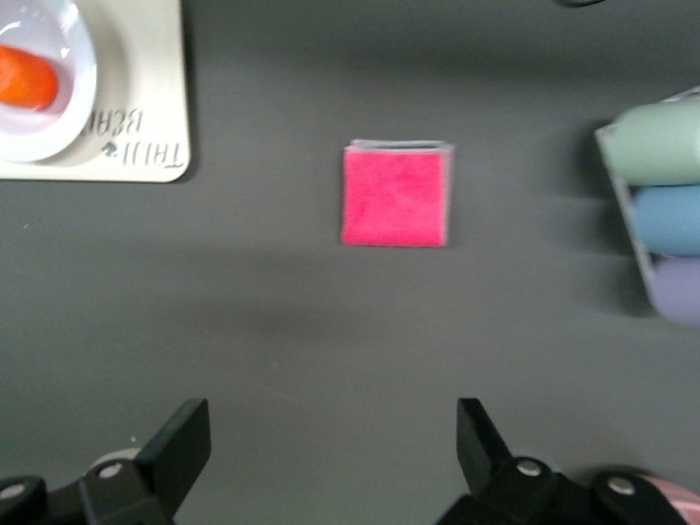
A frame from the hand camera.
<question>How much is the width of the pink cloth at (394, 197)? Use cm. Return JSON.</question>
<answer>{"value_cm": 12.3}</answer>
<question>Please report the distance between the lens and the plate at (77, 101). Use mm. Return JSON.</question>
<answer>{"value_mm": 492}</answer>
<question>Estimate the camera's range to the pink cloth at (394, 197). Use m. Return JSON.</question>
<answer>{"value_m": 0.491}</answer>
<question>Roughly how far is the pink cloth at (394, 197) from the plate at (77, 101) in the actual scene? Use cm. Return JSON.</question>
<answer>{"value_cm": 38.9}</answer>
